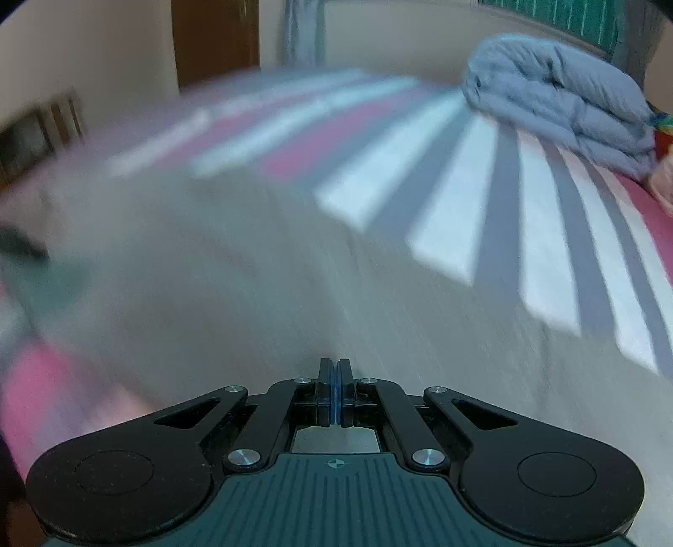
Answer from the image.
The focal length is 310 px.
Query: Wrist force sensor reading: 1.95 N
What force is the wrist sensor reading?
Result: 1.95 N
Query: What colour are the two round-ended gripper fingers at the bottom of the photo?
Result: The gripper fingers are black.
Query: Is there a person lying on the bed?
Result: No, nobody is.
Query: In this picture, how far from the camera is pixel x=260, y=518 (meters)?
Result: 0.040
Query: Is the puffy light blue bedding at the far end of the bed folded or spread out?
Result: Folded up
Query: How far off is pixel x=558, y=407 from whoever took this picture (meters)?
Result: 0.137
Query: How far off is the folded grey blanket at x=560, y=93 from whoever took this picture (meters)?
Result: 0.479
